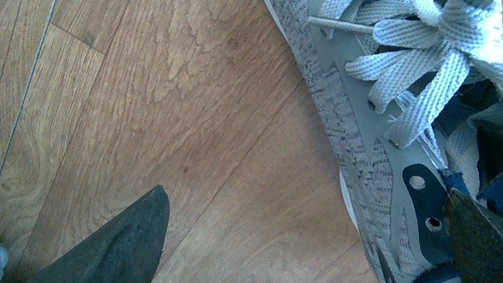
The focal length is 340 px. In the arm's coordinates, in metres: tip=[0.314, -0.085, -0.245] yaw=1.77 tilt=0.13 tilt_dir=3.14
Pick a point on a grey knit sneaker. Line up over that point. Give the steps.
Grey knit sneaker: at (360, 87)
Spot straight below the gripper: (282, 91)
Error right in the image: about 0.017 m
Error up in the image: about 0.030 m
Image right, in the arm's axes = (cos(yaw), sin(yaw)) = (cos(1.77), sin(1.77)) = (-0.198, 0.980)
Image up, in the arm's axes = (-sin(yaw), cos(yaw)) = (-0.980, -0.198)
Move = error right * image right + error up * image up = 0.017 * (-0.198, 0.980) + 0.030 * (-0.980, -0.198) = (-0.033, 0.011) m
Goal = tip + move = (0.314, -0.085) + (-0.033, 0.011) = (0.281, -0.074) m
Distance to move = sqrt((-0.033)^2 + 0.011^2) = 0.035 m
Lined up before the move (within 0.02 m)? 0.035 >= 0.02, so no
